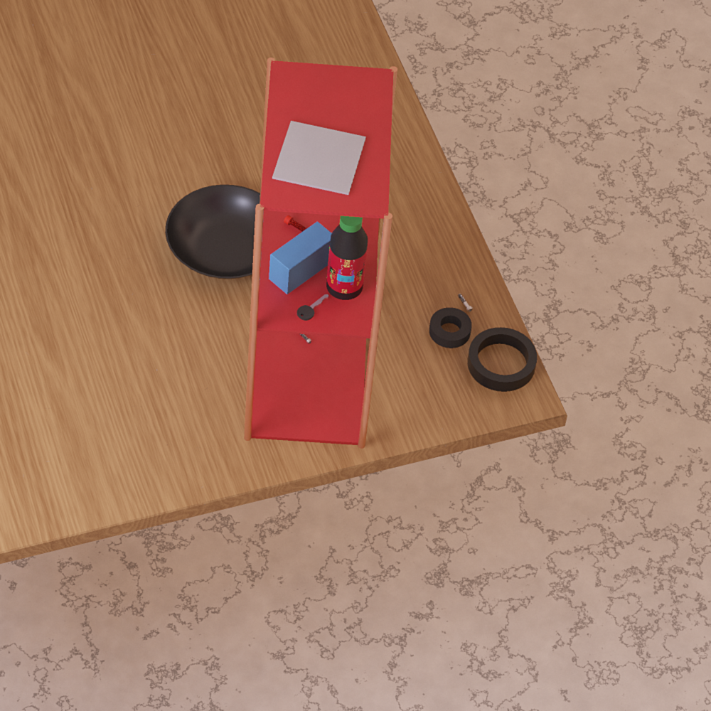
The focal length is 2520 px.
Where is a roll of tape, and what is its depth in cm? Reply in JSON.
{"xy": [498, 379], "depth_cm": 372.0}
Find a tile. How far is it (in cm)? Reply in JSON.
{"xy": [319, 158], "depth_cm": 329.8}
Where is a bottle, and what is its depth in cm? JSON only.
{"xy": [347, 259], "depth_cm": 341.7}
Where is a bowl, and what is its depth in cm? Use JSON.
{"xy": [215, 230], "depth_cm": 388.2}
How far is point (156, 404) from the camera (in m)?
3.682
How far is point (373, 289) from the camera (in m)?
3.503
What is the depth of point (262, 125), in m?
4.025
